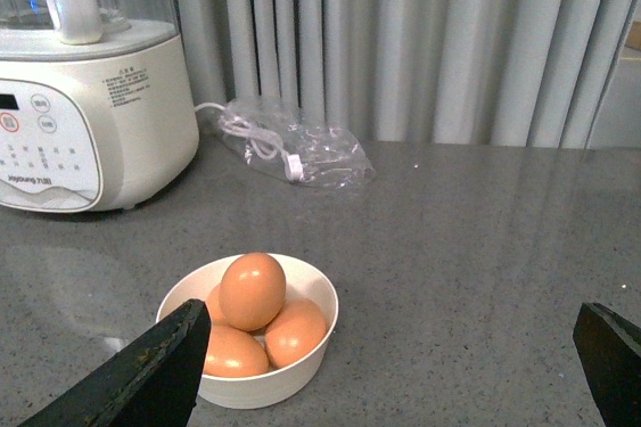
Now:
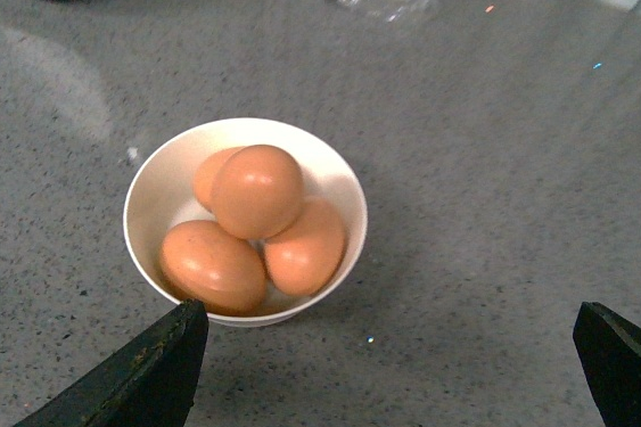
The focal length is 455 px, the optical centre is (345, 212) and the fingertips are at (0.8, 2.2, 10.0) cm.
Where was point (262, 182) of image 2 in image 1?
[252, 275]
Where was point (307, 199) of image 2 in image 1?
[292, 298]
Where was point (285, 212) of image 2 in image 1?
[273, 298]
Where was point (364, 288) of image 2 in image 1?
[353, 366]
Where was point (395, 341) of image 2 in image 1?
[386, 400]
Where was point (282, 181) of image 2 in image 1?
[267, 273]
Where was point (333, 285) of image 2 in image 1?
[317, 345]
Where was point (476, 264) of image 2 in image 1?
[442, 333]
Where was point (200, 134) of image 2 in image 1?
[206, 270]
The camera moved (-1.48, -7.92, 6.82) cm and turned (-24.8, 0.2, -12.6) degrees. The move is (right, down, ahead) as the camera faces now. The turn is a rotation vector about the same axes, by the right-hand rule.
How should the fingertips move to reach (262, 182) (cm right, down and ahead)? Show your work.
In image 1: (252, 275)
Lens distortion: small
Without the rotation = (252, 275) rotated by (24.8, -0.2, 12.6) degrees = (257, 52)
Parallax in y = 52 - 182 = -130 px
Pixels from centre = 52 - 212 = -160 px
Depth = (focal length * move down - pixels from centre * move ahead) / parallax = (455 * (-7.92) - (-160) * 6.82) / (-130) = (-3603.6 - (-1091.2)) / (-130) = -2512.4 / (-130) = 19.3 cm
Right of the camera = (x - centre x) * depth / focal length = (262 - 345) * 19.3 / 455 = -3.5 cm
Down from the camera = (y - centre y) * depth / focal length = (182 - 212) * 19.3 / 455 = -1.3 cm
Offset = (right, down, depth) - fingertips = (-3.5, -1.3, 19.3) - (0.8, 2.2, 10.0) = (-4.3, -3.5, 9.3) cm
Would the fingertips close on that exact spot? no
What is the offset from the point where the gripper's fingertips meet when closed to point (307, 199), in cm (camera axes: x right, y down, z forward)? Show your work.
In image 1: (292, 298)
Lens distortion: small
Without the rotation = (292, 298) rotated by (24.8, -0.2, 12.6) degrees = (294, 85)
Parallax in y = 85 - 199 = -114 px
Pixels from centre = 85 - 212 = -127 px
Depth = (focal length * move down - pixels from centre * move ahead) / parallax = (455 * (-7.92) - (-127) * 6.82) / (-114) = (-3603.6 - (-866.14)) / (-114) = -2737.46 / (-114) = 24.0 cm
Right of the camera = (x - centre x) * depth / focal length = (307 - 345) * 24.0 / 455 = -2.0 cm
Down from the camera = (y - centre y) * depth / focal length = (199 - 212) * 24.0 / 455 = -0.7 cm
Offset = (right, down, depth) - fingertips = (-2.0, -0.7, 24.0) - (0.8, 2.2, 10.0) = (-2.8, -2.9, 14.0) cm
Would the fingertips close on that exact spot? no
